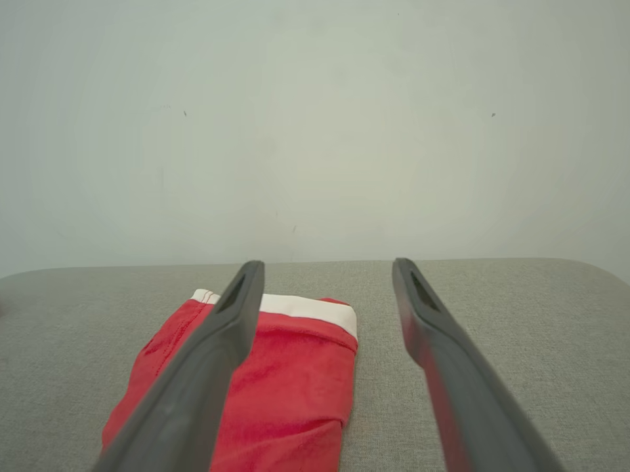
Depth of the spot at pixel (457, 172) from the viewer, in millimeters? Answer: 574
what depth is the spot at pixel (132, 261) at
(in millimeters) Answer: 768
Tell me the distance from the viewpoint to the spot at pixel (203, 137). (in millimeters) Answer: 633
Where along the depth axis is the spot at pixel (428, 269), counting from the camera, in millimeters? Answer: 447
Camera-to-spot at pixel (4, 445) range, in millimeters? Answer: 249
